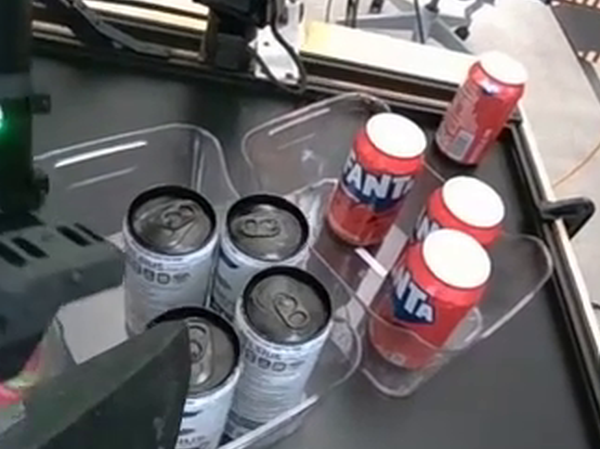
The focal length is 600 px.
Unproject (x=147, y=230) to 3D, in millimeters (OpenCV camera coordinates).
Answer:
(-90, 4, 365)

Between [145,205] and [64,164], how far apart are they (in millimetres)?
125

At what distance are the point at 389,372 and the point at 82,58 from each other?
48.0 centimetres

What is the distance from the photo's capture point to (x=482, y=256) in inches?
17.72

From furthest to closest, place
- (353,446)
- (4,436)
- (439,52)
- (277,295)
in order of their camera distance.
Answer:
(439,52), (353,446), (277,295), (4,436)

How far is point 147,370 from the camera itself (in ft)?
0.285

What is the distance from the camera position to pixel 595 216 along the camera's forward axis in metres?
2.008

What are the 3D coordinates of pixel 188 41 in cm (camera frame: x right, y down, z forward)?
(-12.8, -21.2, 71.8)

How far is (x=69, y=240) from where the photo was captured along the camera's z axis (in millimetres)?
268

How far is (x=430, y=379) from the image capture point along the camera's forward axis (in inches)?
20.69

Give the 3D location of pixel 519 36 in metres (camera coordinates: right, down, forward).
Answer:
(0.984, -0.844, 2.656)

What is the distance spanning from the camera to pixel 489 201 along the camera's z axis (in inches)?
19.37

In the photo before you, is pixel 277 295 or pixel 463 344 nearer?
pixel 277 295

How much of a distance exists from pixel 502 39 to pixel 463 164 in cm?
214.0

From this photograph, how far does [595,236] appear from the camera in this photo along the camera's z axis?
1951mm

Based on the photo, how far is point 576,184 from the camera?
2.088 m

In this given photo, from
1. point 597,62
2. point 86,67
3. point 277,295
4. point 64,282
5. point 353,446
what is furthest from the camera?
point 597,62

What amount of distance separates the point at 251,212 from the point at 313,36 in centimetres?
46.8

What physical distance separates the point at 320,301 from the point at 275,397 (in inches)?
2.77

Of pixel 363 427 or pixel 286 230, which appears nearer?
pixel 286 230

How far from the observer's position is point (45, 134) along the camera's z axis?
0.608 metres

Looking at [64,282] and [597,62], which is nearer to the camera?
[64,282]

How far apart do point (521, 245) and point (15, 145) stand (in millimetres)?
538
